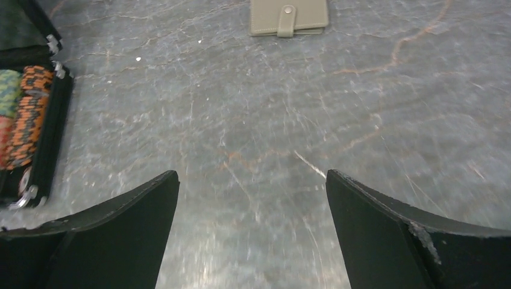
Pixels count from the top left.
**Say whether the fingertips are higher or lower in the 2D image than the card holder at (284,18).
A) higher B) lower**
B

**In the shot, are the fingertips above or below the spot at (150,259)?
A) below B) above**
B

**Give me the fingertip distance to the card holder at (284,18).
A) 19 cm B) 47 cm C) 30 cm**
C

